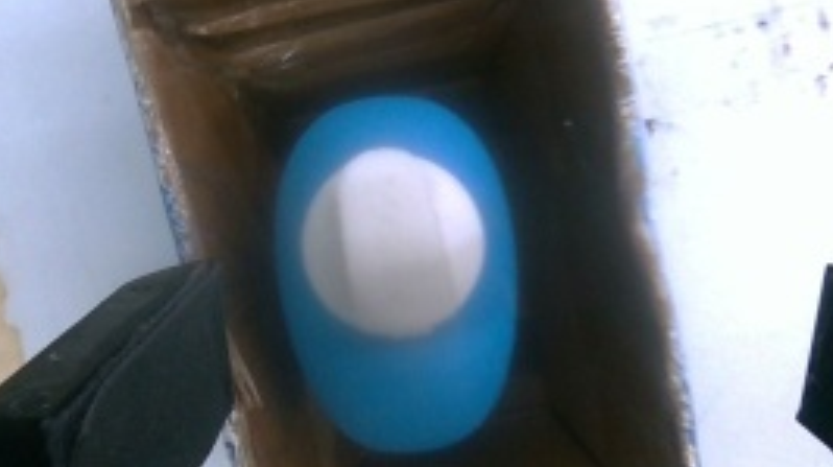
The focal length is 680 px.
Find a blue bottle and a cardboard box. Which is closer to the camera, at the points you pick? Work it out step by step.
Blue bottle: pixel (402, 264), depth ≈ 11.9 cm
Cardboard box: pixel (599, 340), depth ≈ 19.5 cm
Depths: 11.9 < 19.5
Closer to the camera: blue bottle
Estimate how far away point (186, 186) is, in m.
0.147
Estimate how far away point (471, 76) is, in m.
0.283
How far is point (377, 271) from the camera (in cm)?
11.9
